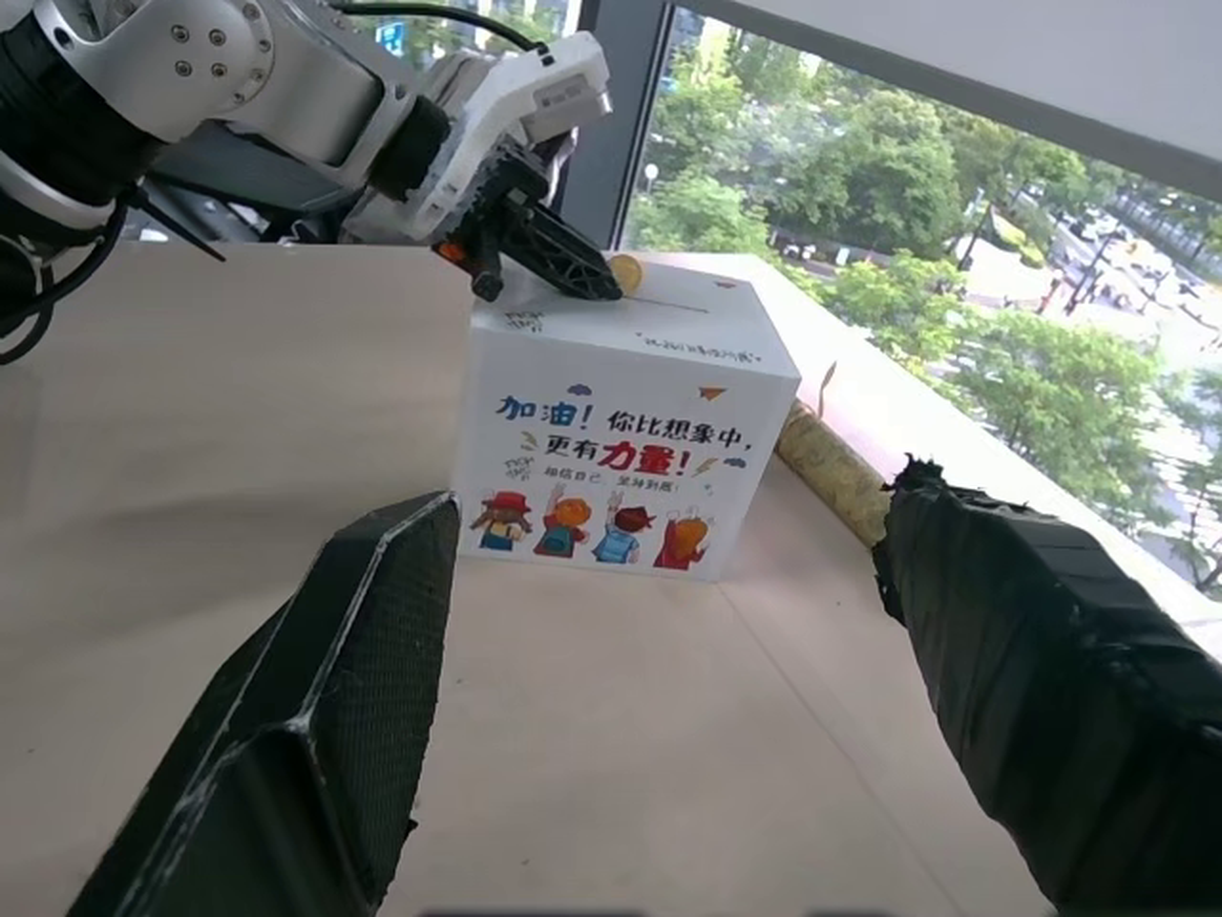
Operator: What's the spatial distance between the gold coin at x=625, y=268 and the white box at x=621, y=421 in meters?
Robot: About 0.10 meters.
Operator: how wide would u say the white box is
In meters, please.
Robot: About 0.17 meters.
